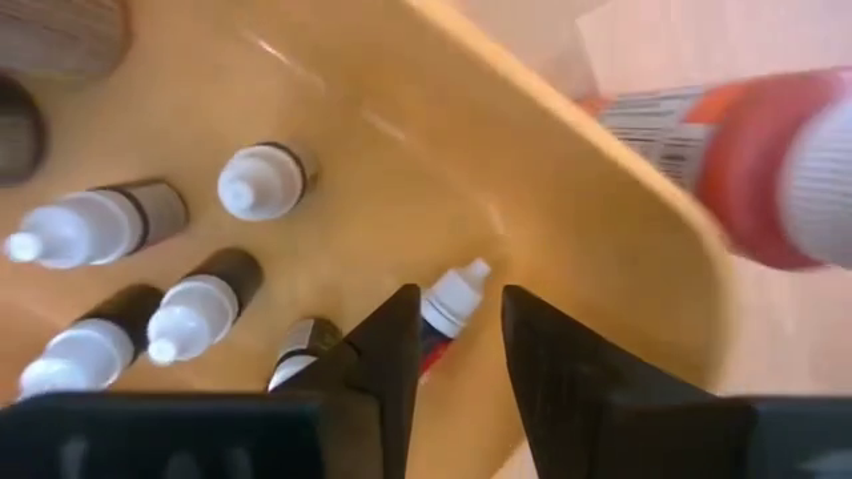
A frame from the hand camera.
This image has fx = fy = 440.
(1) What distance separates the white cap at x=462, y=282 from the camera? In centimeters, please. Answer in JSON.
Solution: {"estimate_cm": 13.6}
